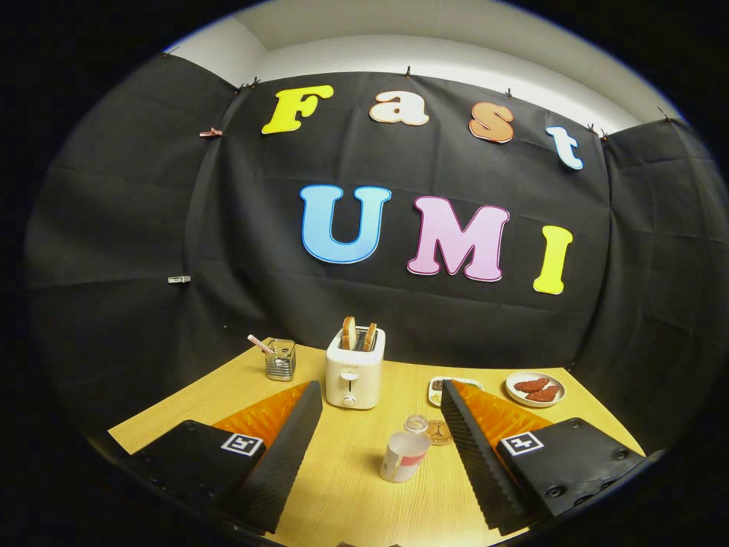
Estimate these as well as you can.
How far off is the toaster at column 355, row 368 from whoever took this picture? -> About 18.5 inches from the camera.
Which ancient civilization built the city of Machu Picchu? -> The Inca civilization
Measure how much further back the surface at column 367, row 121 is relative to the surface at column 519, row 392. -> Depth difference is 10.3 inches.
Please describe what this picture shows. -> A wide-angle view shows two open gripper fingers in front of a wooden table with a toaster, a cup and several other items, set before a black cloth backdrop bearing colorful letters.
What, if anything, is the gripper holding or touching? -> The gripper does not appear to be holding anything.
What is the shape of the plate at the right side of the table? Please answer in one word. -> Round
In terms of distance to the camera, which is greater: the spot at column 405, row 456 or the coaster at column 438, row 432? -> Looks like the coaster.
